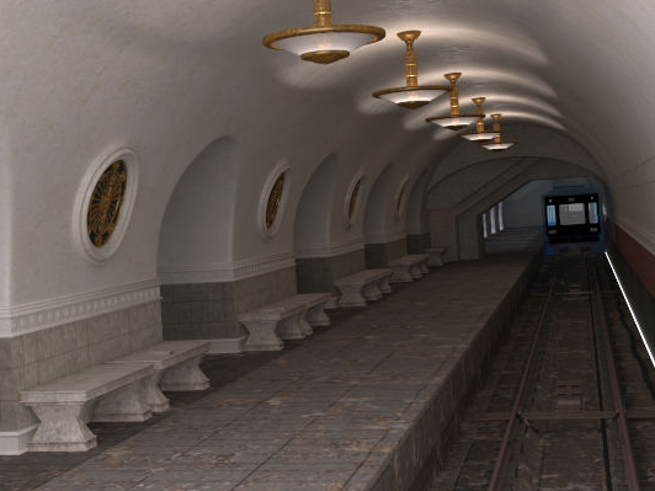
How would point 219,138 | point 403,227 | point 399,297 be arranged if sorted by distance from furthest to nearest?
point 403,227
point 399,297
point 219,138

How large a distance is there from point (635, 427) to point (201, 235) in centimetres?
614

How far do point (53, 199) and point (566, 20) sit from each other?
4.67 m

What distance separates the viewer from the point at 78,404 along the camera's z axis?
9.04 metres

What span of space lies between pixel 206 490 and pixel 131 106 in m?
4.15

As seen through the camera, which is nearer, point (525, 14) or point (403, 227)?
point (525, 14)

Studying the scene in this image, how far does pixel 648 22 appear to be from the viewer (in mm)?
6124

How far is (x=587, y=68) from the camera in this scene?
438 inches

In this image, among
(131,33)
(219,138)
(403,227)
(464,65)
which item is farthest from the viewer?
(403,227)

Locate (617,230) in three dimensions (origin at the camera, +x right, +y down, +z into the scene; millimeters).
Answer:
(7995, -416, 30336)

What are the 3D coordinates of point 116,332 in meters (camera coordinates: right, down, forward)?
(-2.15, 0.89, 11.10)

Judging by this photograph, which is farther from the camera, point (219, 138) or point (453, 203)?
point (453, 203)

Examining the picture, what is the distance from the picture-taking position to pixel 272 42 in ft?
28.5

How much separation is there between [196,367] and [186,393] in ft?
1.16

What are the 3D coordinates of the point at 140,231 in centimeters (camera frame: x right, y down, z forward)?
(-201, -15, 1170)

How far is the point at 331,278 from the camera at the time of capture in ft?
68.1

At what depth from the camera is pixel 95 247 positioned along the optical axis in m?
10.5

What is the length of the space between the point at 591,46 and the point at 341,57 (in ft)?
7.24

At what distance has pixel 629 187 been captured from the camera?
1878 centimetres

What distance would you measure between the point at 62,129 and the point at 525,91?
1271cm

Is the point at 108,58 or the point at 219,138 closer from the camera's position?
the point at 108,58

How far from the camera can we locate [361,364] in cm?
1305

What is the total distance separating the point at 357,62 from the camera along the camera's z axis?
48.5ft
